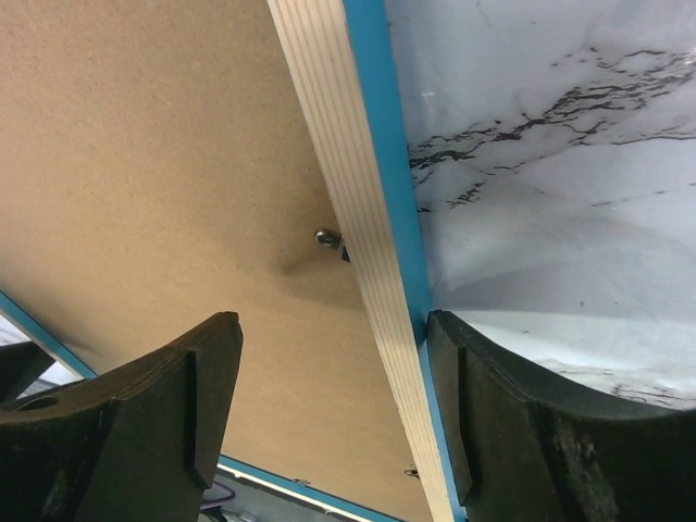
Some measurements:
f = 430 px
(1) left/right distance from the fingertips to the blue strip at <365, 15>
(in millimetres) Number only. Positive means right.
Solution: 9
(2) Along the direction of approach, how far does the blue strip at <365, 15> lie ahead of the tips in millimetres? Number only.
Solution: 14
